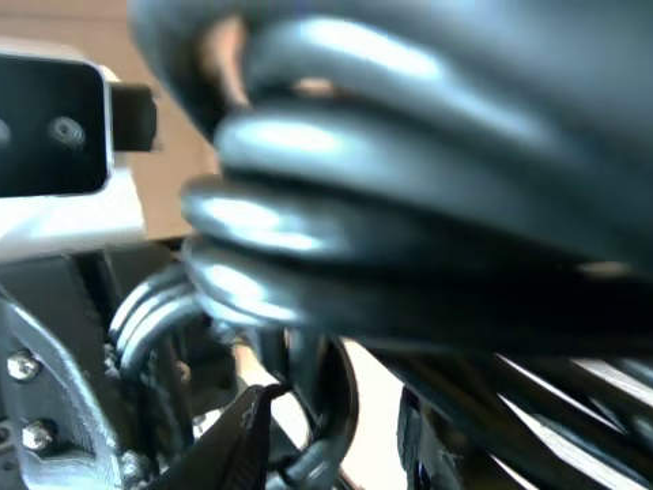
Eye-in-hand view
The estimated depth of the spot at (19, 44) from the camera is 13.1 cm.
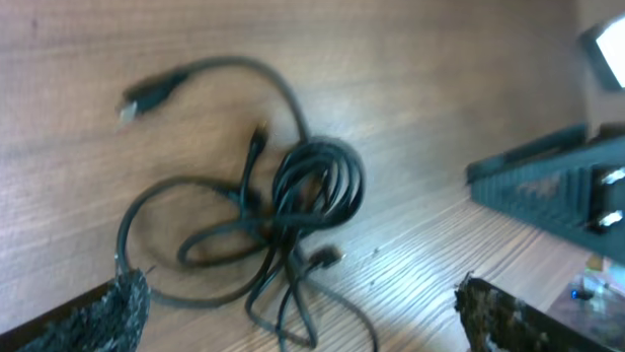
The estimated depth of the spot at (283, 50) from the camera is 28.1 cm.
